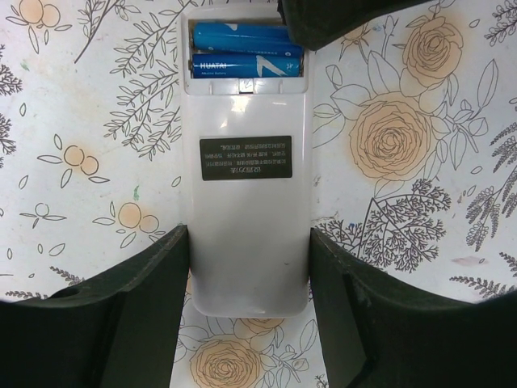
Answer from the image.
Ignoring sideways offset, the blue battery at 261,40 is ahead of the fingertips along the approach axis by 42 mm.
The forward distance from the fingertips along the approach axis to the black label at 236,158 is 12 mm.
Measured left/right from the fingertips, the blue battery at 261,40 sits 5 mm right.
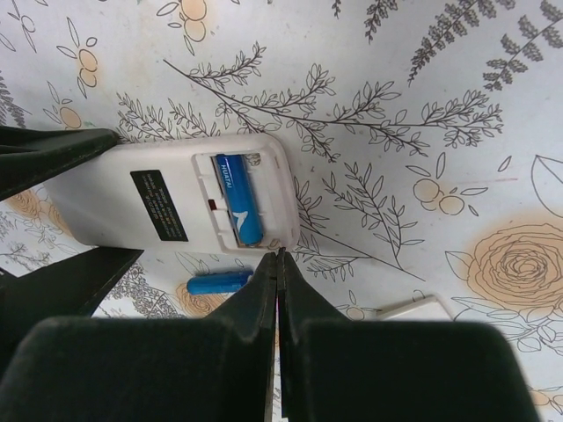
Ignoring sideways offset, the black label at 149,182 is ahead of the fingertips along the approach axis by 25 mm.
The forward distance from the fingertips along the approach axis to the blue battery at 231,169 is 19 mm.
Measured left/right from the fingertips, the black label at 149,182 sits 56 mm left.
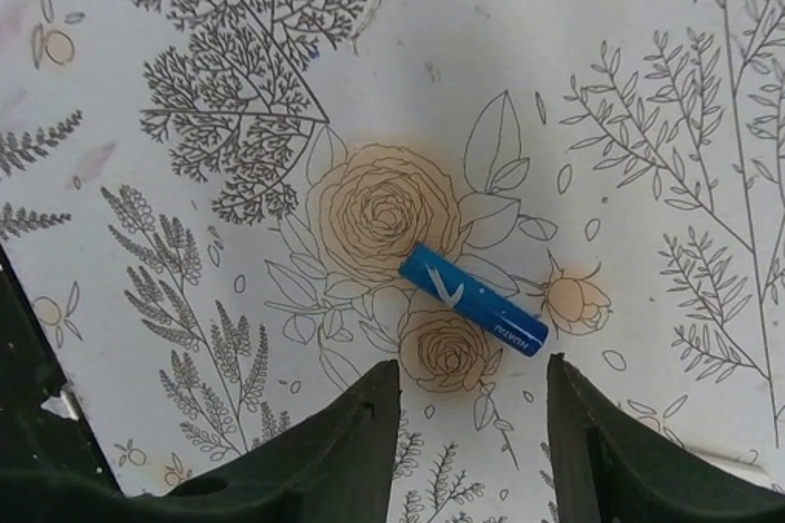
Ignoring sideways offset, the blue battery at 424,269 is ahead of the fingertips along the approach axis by 27 mm.
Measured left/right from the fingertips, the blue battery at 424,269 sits 13 mm left.
